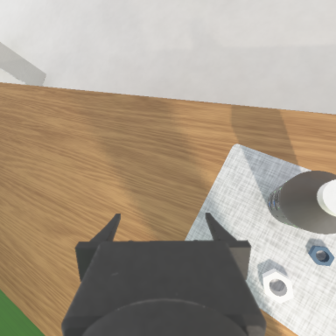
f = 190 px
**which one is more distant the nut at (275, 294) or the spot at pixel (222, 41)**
the spot at pixel (222, 41)

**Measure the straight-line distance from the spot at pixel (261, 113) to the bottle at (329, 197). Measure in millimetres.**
about 270 mm

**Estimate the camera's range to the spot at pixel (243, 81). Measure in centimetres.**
about 107.2 cm

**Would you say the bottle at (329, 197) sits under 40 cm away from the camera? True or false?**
true

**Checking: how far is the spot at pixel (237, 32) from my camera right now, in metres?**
about 1.149 m

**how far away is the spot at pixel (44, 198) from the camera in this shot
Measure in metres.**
about 0.555 m

